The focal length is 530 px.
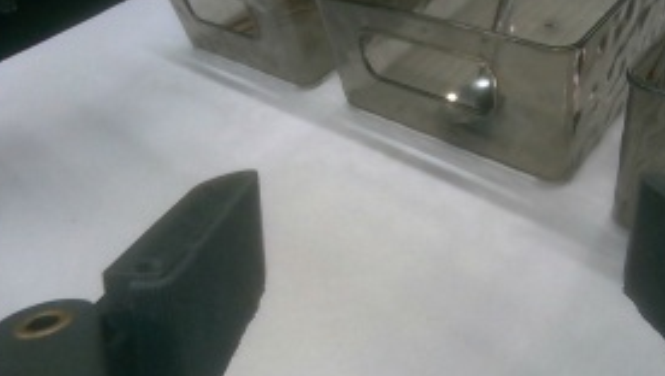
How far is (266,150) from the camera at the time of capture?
31.9 cm

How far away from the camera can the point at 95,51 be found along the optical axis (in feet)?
1.56

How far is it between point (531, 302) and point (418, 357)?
5.1 cm

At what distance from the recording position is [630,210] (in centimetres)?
20.5

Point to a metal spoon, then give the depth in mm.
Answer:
[473, 95], 254 mm

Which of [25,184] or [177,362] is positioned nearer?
[177,362]

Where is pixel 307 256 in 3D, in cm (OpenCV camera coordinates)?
(-1.1, 3.2, 25.3)

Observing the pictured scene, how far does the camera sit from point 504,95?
0.22m

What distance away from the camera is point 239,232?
8.6 cm

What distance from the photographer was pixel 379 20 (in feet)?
0.83

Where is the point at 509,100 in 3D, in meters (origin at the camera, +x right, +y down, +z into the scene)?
(0.079, -0.039, 0.223)

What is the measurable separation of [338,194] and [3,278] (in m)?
0.18

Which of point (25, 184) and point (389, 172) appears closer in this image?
point (389, 172)

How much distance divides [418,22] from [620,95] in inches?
4.36

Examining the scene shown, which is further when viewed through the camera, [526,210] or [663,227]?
[526,210]

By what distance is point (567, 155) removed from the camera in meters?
0.23

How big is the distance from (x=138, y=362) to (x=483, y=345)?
157mm

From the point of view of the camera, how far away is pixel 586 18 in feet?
1.08
